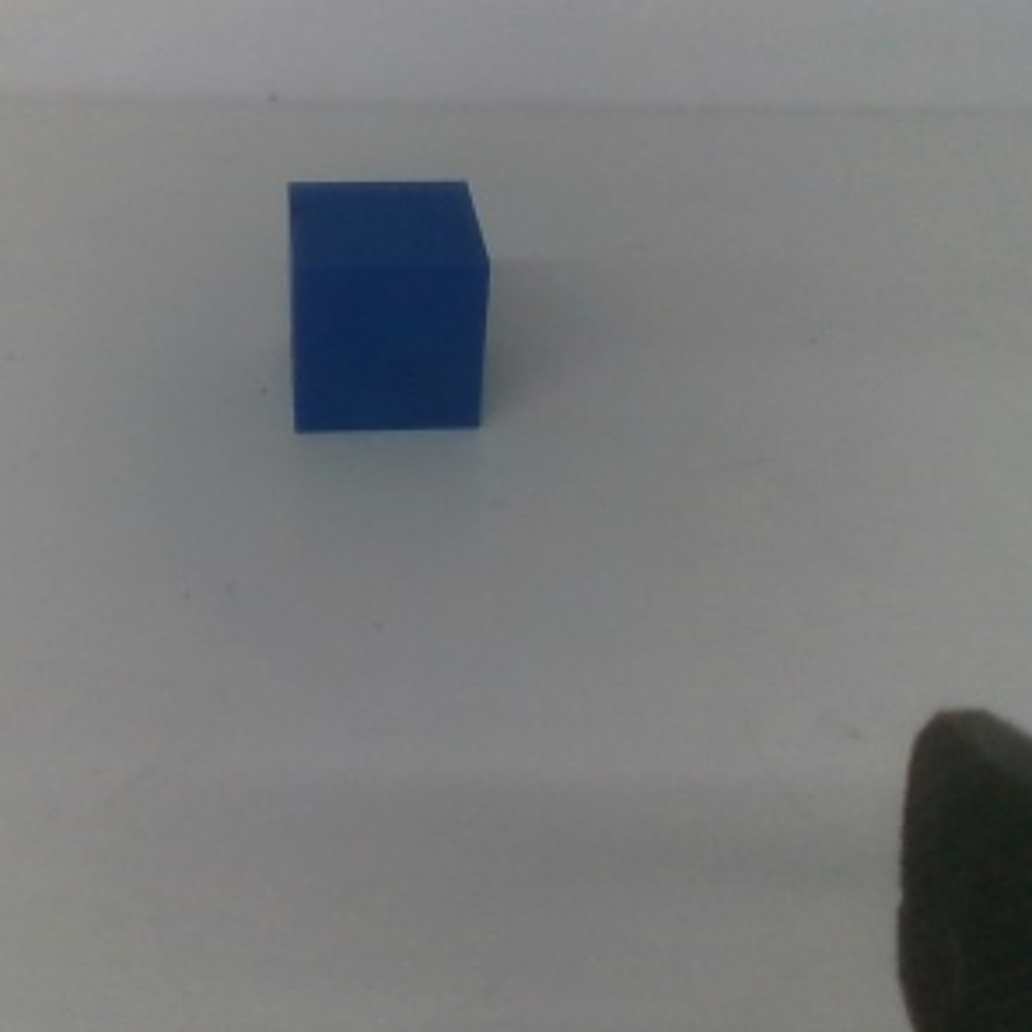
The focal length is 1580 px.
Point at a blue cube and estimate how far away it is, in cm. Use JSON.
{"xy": [390, 306], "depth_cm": 40.9}
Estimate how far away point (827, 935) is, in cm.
29.6
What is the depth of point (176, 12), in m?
0.605
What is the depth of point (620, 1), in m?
0.604
